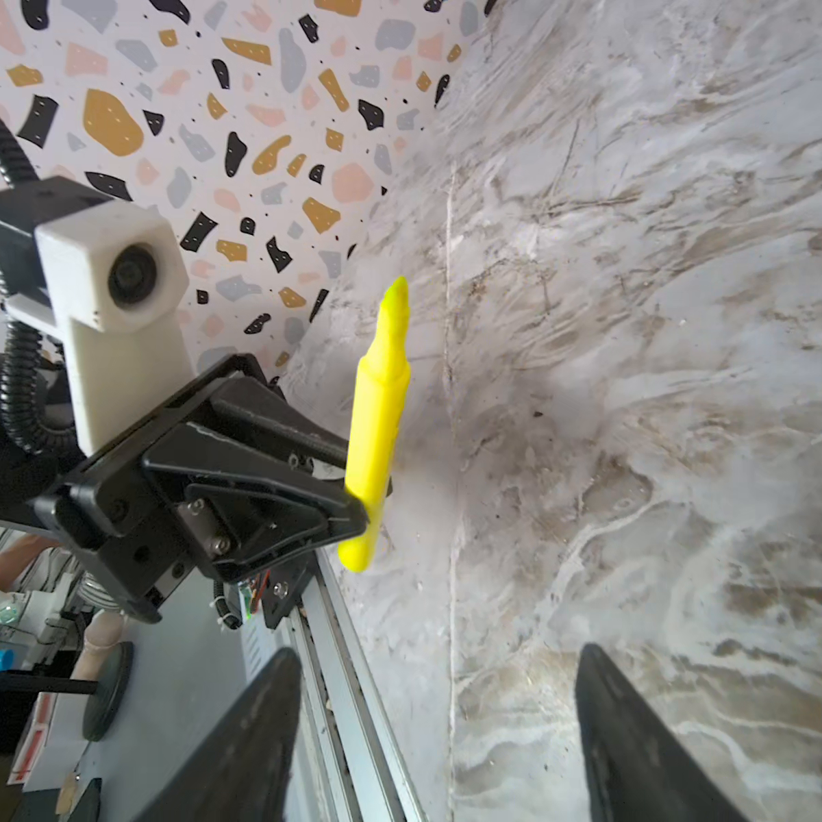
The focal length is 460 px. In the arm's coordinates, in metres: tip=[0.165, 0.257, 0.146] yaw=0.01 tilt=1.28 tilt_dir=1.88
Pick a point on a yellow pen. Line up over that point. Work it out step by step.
Yellow pen: at (381, 369)
Going straight down, the gripper lands at: (690, 727)
Gap right in the image: about 0.000 m
Gap up in the image: about 0.067 m
Image right, in the arm's axes = (cos(yaw), sin(yaw)) = (cos(0.01), sin(0.01)) = (1.000, 0.010)
Image up, in the arm's axes = (-sin(yaw), cos(yaw)) = (-0.010, 1.000)
Move = gap right * image right + gap up * image up = 0.000 * (1.000, 0.010) + 0.067 * (-0.010, 1.000) = (-0.001, 0.067) m
New position = tip + move = (0.165, 0.257) + (-0.001, 0.067) = (0.164, 0.324) m
Length of the move = sqrt((-0.001)^2 + 0.067^2) = 0.067 m
Lined up already (within 0.02 m)? 0.067 >= 0.02, so no
